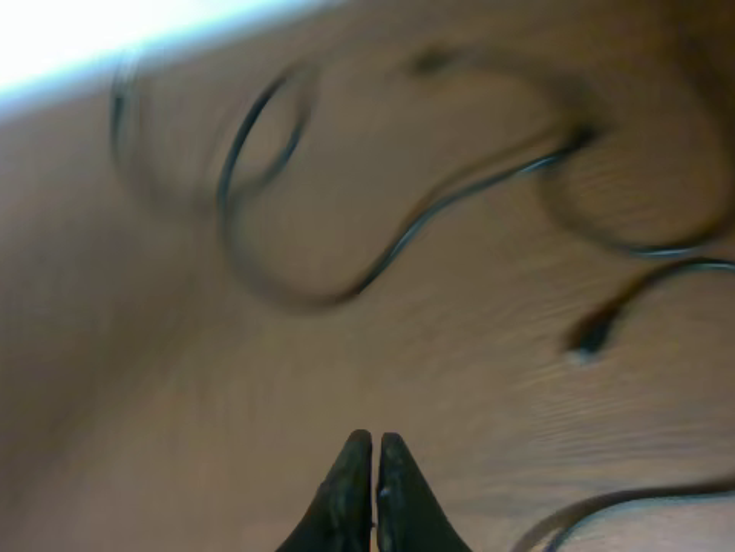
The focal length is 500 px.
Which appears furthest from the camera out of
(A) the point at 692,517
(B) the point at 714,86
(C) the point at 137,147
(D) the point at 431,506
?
(C) the point at 137,147

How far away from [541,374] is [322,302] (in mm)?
147

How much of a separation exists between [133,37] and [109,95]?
56 mm

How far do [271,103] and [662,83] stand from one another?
0.300 metres

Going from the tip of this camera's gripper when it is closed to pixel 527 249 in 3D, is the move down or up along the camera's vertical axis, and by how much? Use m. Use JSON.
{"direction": "up", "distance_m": 0.052}

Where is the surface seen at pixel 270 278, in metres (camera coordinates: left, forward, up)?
(0.068, 0.350, -0.002)

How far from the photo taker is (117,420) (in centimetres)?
33.1

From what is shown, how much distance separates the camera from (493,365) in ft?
0.996

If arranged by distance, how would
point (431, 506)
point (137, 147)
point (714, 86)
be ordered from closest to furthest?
point (431, 506)
point (714, 86)
point (137, 147)

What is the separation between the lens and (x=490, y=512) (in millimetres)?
275

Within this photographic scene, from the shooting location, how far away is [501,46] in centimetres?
39.3

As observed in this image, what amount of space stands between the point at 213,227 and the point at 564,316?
254 millimetres

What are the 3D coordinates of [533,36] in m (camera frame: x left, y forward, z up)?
(-0.133, 0.391, 0.192)

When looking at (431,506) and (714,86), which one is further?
(714,86)

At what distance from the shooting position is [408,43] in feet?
1.340

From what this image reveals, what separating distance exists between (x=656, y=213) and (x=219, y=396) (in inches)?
12.24

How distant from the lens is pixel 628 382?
0.288m

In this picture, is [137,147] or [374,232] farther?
[137,147]

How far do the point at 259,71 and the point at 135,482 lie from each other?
1.072ft

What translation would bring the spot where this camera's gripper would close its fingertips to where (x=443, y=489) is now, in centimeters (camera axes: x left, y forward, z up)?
(-4.1, 18.8, -8.8)

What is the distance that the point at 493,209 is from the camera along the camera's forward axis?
342 millimetres

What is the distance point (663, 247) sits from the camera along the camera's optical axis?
1.028 ft

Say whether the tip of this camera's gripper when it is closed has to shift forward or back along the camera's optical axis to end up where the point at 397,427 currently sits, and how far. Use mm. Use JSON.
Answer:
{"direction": "forward", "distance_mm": 205}

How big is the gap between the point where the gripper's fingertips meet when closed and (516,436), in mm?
218

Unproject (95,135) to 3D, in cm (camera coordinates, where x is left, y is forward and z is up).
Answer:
(23.2, 42.7, 12.0)

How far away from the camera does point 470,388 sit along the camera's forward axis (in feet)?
0.987

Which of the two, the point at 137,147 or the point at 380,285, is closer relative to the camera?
the point at 380,285
